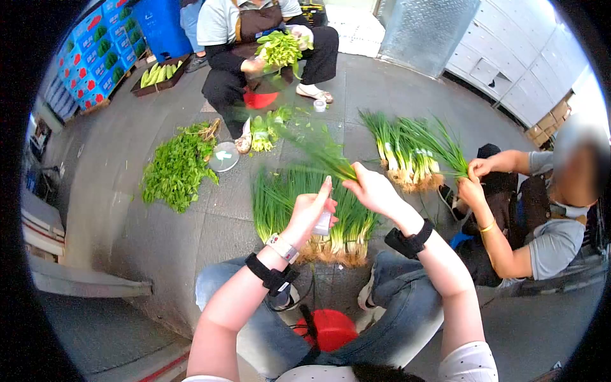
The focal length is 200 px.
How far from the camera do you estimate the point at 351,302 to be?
0.742 meters

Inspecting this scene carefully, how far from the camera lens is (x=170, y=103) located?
1.051m

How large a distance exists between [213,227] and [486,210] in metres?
1.045

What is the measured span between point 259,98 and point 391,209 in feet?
2.847

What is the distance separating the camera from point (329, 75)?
939 millimetres

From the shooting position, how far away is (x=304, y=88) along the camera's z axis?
105.6 cm

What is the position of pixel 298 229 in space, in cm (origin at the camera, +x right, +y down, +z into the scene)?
(-3.5, 5.5, 31.3)

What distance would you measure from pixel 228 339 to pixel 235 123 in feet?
2.675

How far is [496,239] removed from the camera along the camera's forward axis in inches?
14.55

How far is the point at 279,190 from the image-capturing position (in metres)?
0.836

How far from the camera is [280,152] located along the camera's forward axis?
0.939 metres

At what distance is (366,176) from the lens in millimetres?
347

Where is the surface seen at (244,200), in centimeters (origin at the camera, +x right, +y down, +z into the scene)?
(-34.5, 2.1, 85.5)

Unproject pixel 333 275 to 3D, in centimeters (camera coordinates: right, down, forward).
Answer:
(5.6, 33.5, 77.3)

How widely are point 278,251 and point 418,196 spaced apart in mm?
877

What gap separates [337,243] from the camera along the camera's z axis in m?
0.723

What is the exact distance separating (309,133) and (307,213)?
0.773m
